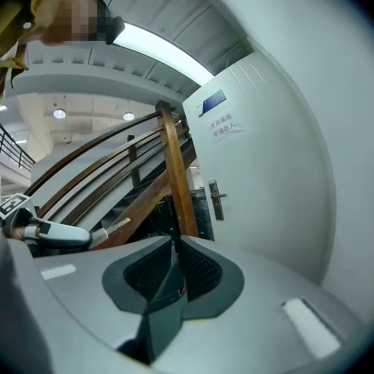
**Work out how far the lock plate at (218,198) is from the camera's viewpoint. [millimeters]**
About 912 millimeters.

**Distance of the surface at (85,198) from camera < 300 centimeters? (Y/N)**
Y

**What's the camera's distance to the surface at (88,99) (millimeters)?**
1632 millimeters.

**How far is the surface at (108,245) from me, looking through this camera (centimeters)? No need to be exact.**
Roughly 76 centimeters from the viewpoint.

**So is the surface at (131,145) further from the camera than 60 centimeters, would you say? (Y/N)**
Y

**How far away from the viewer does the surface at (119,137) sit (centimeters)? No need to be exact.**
227 centimeters.

